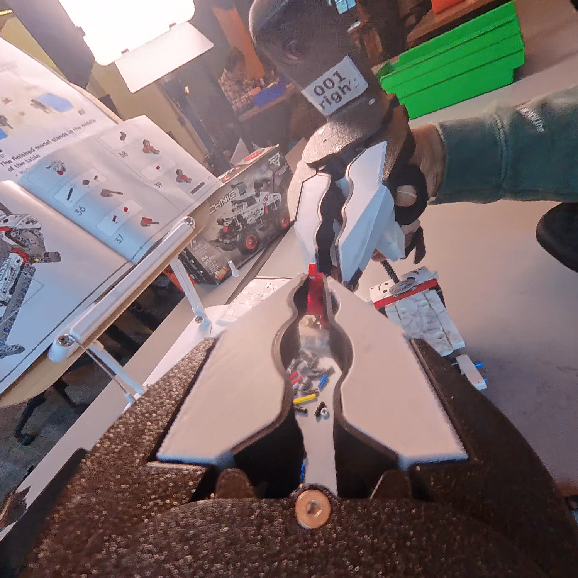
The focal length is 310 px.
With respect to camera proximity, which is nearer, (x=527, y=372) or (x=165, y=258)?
(x=527, y=372)

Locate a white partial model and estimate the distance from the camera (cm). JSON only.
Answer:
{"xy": [420, 311], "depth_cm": 22.1}

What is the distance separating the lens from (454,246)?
38.6cm

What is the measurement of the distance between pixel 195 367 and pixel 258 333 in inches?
0.83

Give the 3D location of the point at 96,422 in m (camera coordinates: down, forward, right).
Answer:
(0.204, 0.484, -0.284)

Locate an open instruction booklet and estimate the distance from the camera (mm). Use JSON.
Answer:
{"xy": [51, 202], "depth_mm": 351}

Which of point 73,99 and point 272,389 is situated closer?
point 272,389

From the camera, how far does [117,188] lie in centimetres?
38.2

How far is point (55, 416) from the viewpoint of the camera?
2.028m

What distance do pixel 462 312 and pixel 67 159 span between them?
44.1cm

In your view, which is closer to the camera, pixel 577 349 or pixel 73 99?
pixel 577 349

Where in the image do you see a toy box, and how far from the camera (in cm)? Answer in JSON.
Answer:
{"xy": [239, 219], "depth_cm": 62.6}

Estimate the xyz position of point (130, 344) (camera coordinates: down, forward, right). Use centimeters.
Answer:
(36.9, 205.7, -97.9)

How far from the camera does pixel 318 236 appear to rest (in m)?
0.190

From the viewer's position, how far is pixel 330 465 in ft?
0.835

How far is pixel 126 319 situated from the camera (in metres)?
2.465

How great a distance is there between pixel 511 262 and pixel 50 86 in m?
0.560

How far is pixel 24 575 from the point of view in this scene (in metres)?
0.325

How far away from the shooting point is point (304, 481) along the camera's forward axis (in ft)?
0.841

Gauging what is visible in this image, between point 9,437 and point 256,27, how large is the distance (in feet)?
9.220
